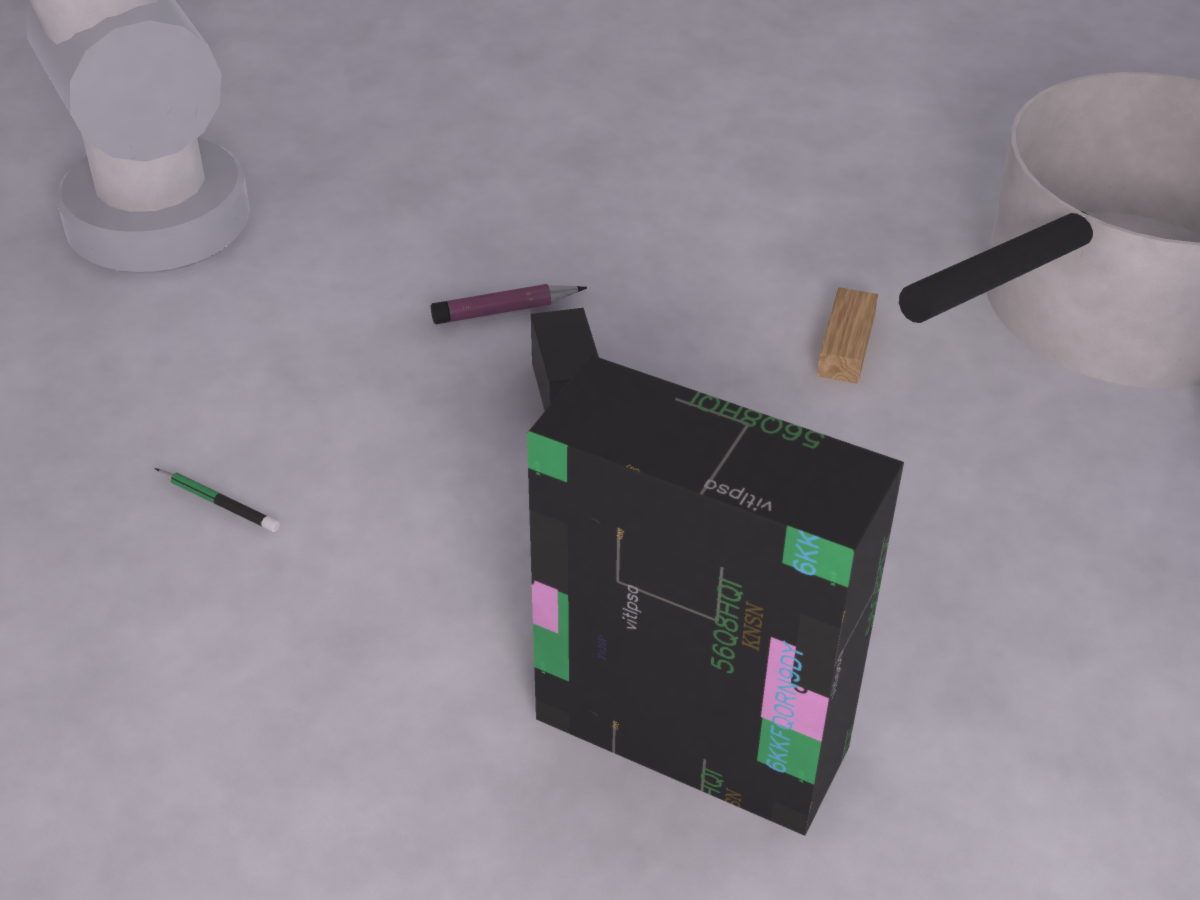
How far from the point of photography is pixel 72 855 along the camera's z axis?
30.37 inches

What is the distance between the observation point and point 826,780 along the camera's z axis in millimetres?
785

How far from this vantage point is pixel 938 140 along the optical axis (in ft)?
4.062

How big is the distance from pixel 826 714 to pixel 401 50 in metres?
0.809

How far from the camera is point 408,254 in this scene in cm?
112.6

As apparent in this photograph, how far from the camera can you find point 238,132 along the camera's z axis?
48.76 inches

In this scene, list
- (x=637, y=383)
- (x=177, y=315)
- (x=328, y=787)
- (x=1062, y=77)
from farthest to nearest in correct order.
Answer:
(x=1062, y=77)
(x=177, y=315)
(x=328, y=787)
(x=637, y=383)

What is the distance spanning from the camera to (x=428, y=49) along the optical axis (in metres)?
1.333

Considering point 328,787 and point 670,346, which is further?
point 670,346

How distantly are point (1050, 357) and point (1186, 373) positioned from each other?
0.277 ft

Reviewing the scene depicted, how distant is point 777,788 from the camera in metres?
0.768

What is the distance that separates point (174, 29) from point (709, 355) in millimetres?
399

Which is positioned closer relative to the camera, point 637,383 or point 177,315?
point 637,383

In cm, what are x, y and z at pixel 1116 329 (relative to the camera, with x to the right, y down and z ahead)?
(32.5, -7.6, 100.3)

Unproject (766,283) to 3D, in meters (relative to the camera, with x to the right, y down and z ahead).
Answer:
(0.115, -0.115, 1.104)

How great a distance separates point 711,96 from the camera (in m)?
1.283

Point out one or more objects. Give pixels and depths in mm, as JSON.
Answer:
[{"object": "block", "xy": [847, 335], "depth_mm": 1032}, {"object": "marker", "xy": [500, 302], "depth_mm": 1068}]

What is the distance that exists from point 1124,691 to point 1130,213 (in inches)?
17.56
